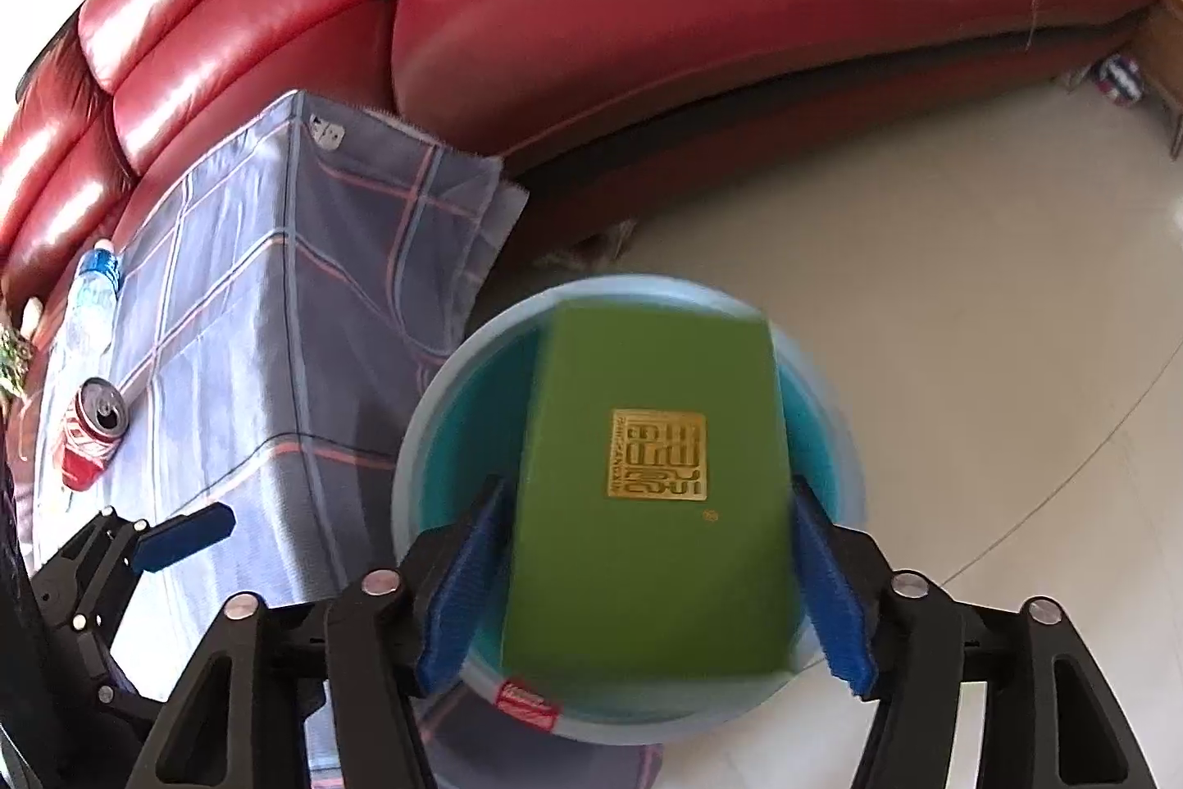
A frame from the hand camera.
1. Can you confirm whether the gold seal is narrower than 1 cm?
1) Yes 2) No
2)
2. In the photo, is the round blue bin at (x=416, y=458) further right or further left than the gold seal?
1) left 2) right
1)
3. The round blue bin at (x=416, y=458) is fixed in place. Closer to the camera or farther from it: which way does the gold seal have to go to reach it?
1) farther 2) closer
1)
